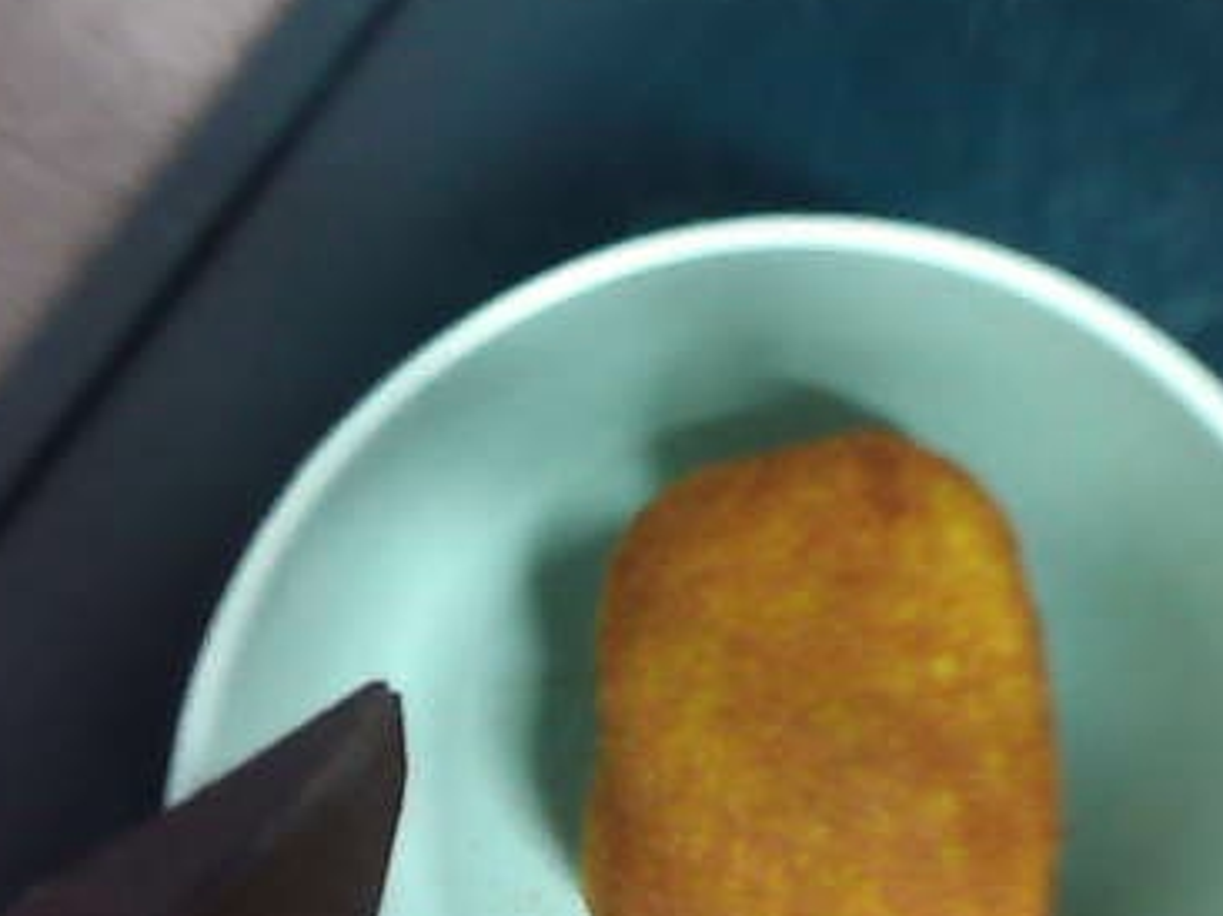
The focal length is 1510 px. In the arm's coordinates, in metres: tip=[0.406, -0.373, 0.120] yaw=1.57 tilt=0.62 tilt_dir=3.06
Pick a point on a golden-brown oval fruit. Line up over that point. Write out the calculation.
Golden-brown oval fruit: pixel (820, 750)
Spot straight below the gripper: (825, 726)
Offset right in the picture ≈ -0.001 m
Offset up in the picture ≈ -0.002 m
Picture right, in the arm's axes = (cos(yaw), sin(yaw)) = (cos(1.57), sin(1.57)) = (0.001, 1.000)
Picture up, in the arm's axes = (-sin(yaw), cos(yaw)) = (-1.000, 0.001)
Move = offset right · picture right + offset up · picture up = -0.001 · (0.001, 1.000) + (-0.002) · (-1.000, 0.001) = (0.002, -0.001) m
New position = tip + move = (0.406, -0.373) + (0.002, -0.001) = (0.408, -0.374) m
Distance to move = √(0.002² + (-0.001)²) = 0.002 m
Lined up before the move (within 0.02 m)? 0.002 < 0.02, so yes
